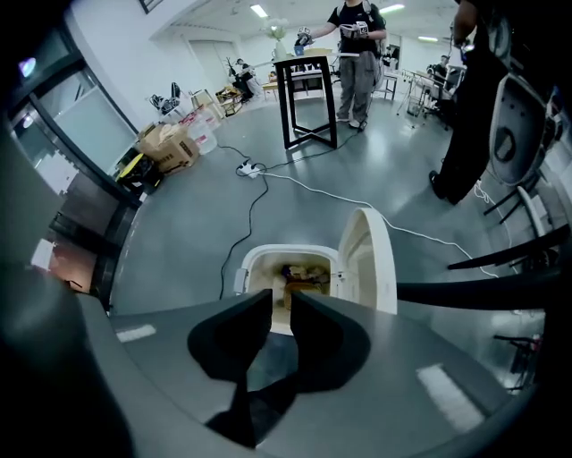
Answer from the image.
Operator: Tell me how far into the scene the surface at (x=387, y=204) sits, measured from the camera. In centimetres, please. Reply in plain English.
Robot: 72.2 centimeters, roughly.
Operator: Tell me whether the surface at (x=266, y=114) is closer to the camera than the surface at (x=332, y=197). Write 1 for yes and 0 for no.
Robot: 0
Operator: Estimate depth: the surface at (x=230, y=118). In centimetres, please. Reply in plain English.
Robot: That's 220.8 centimeters.
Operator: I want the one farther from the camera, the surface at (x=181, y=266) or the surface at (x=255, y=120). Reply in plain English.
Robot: I'd go with the surface at (x=255, y=120).
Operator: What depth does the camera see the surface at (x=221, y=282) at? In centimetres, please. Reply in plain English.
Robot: Estimated at 75.3 centimeters.
